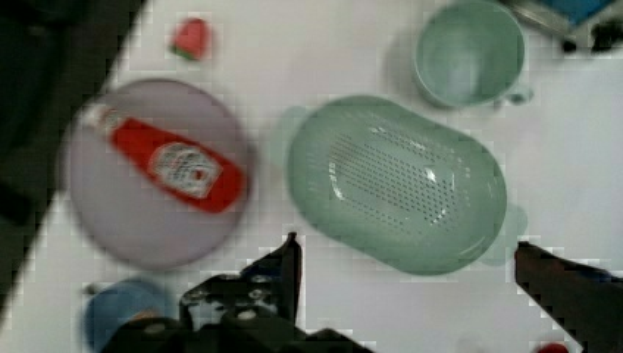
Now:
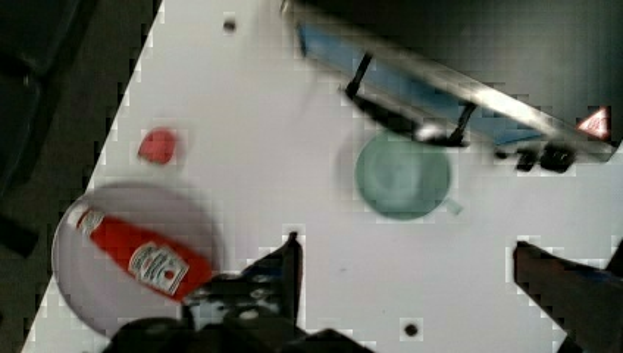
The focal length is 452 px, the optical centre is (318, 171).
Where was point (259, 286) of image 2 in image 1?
on the gripper
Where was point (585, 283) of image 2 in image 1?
on the gripper
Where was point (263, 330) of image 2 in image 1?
on the gripper
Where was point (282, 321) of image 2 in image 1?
on the gripper
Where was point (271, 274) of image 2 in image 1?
on the gripper
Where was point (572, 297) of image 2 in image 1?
on the gripper
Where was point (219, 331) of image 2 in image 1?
on the gripper
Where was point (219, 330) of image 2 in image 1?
on the gripper
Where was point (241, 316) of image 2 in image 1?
on the gripper
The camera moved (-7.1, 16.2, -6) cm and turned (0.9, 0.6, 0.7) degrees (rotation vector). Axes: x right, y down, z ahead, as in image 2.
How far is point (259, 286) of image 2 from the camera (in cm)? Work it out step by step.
Same point in image 1: it moves with the camera, so can't triangulate
Depth ≈ 11.8 cm
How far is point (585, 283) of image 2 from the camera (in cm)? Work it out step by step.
Same point in image 1: it moves with the camera, so can't triangulate
Depth ≈ 12.8 cm
